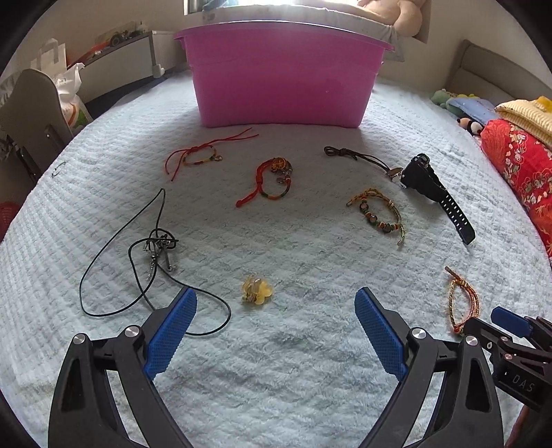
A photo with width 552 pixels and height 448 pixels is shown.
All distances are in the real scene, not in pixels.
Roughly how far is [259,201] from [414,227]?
0.172 m

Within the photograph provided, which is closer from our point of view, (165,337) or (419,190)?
(165,337)

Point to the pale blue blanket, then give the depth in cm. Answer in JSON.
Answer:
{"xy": [294, 372], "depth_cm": 11.6}

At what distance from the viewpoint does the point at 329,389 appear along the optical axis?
10.7 cm

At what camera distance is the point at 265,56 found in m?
0.230

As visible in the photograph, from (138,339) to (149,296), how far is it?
0.313 feet

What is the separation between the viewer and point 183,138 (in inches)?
12.08

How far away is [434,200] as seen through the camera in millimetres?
222

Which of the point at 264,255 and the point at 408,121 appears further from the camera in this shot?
the point at 408,121

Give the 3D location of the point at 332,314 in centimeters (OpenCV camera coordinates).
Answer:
(4.1, 6.1, 14.1)

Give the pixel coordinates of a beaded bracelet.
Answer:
[379,215]

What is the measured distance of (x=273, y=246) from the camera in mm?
179

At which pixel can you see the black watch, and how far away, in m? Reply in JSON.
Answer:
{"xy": [435, 192], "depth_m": 0.212}

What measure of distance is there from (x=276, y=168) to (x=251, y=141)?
0.087m

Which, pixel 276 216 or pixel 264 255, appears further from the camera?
pixel 276 216

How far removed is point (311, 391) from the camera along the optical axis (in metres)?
0.107

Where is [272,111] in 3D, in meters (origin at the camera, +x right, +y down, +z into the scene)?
(-0.006, -0.202, 0.317)

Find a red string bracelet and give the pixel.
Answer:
(197,156)

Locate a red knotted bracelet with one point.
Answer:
(274, 180)

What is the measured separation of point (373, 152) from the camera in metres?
0.296

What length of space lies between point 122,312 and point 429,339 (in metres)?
0.202

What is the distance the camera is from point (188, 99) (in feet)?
1.493

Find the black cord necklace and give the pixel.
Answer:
(152, 262)
